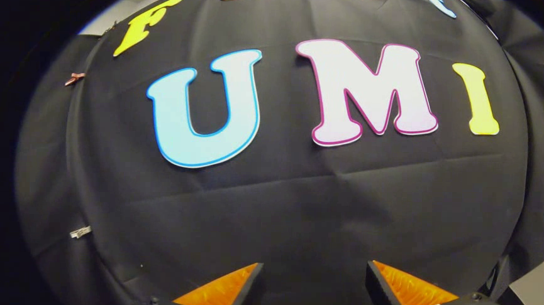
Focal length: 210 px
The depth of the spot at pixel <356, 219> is 42.9 centimeters.
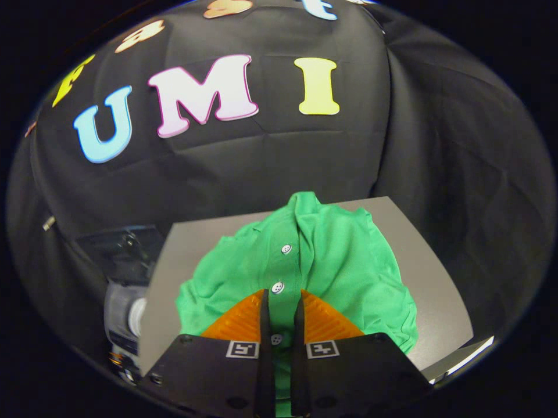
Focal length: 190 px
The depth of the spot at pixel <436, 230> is 57.0 centimeters.
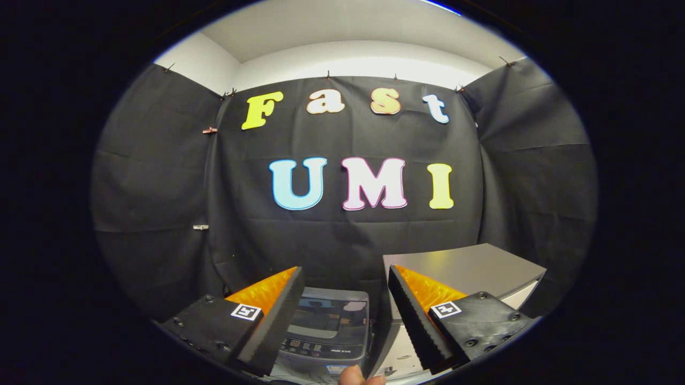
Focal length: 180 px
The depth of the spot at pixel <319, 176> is 90.4 centimeters.
